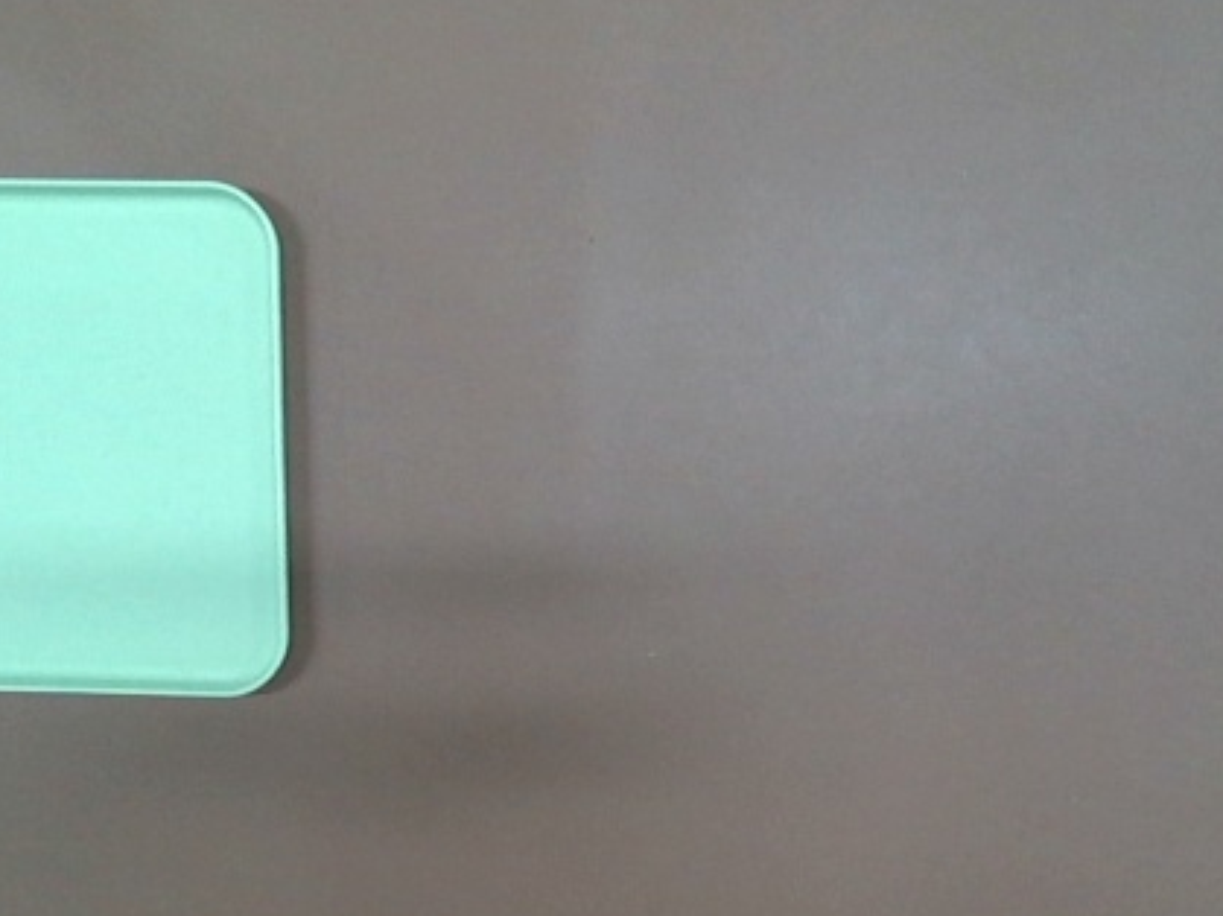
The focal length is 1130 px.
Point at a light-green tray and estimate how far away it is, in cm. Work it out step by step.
Pixel: (13, 383)
Edges: (13, 182), (13, 689)
Apparent size = 689 - 182 = 507 px
Physical size ≈ 26.8 cm
Depth = focal length × physical size / apparent size = 1130 × 26.8 / 507 = 59.7 cm
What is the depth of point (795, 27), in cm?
55.3
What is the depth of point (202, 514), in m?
0.59
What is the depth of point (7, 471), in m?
0.59
